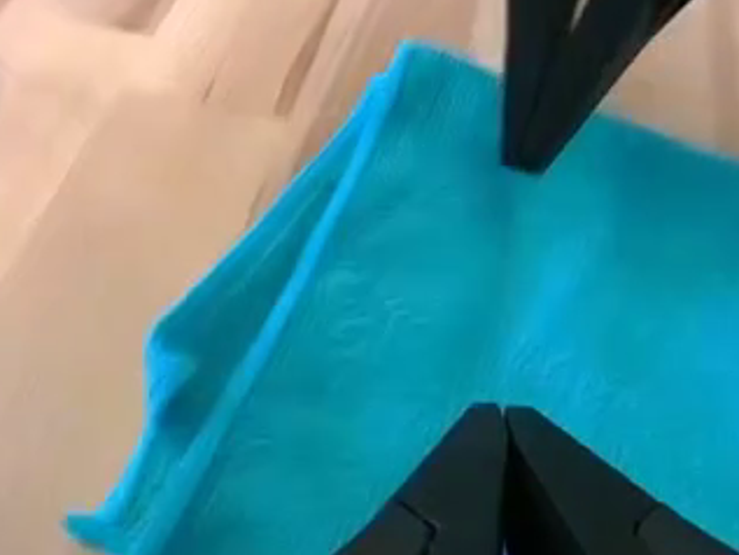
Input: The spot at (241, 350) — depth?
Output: 164mm
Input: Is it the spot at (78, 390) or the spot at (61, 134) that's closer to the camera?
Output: the spot at (78, 390)
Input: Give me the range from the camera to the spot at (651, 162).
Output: 201mm
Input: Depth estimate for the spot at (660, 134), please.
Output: 208mm
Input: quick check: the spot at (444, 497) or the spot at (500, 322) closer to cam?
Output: the spot at (444, 497)
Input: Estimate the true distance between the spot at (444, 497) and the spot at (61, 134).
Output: 164mm
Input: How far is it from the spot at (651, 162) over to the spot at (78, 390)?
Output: 152mm
